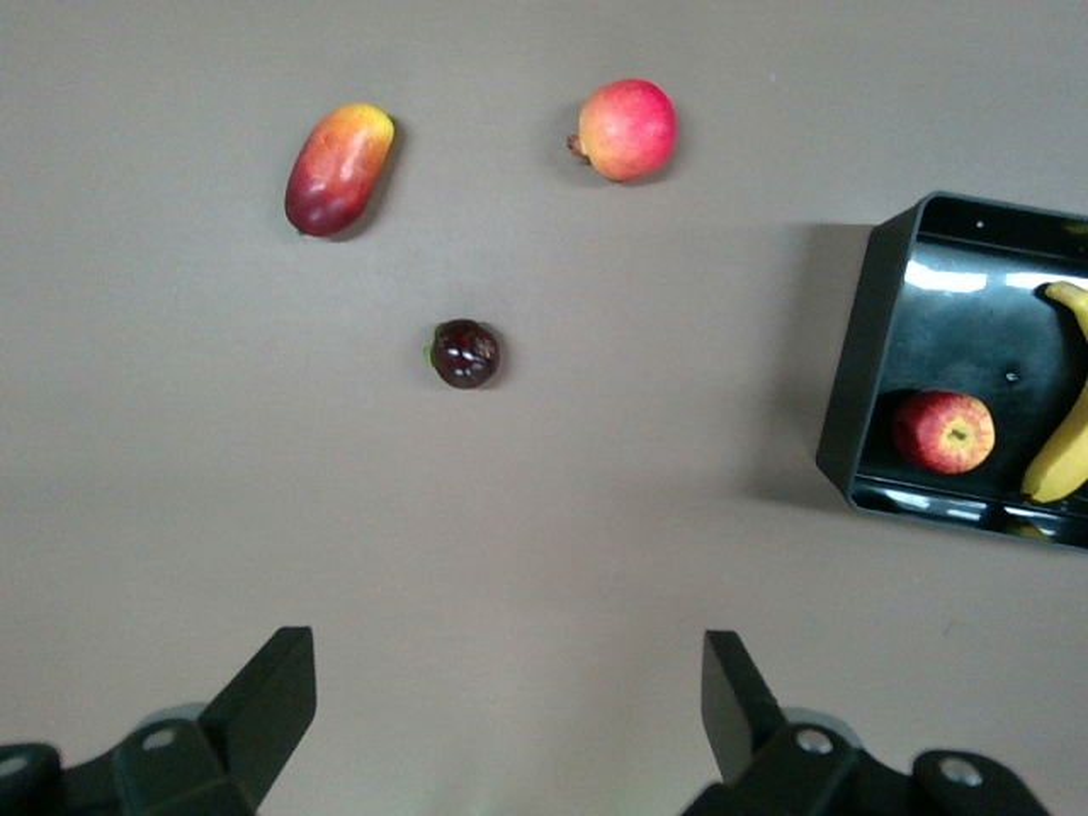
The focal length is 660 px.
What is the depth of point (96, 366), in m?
0.628
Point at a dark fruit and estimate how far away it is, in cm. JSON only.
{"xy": [463, 349], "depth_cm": 55.5}
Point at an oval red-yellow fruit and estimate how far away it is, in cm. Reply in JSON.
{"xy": [342, 157], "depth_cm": 53.4}
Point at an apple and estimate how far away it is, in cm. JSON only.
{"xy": [942, 429], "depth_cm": 52.7}
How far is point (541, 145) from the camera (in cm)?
57.5
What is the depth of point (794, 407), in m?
0.598
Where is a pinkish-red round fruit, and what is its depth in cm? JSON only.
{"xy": [624, 136], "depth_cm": 50.4}
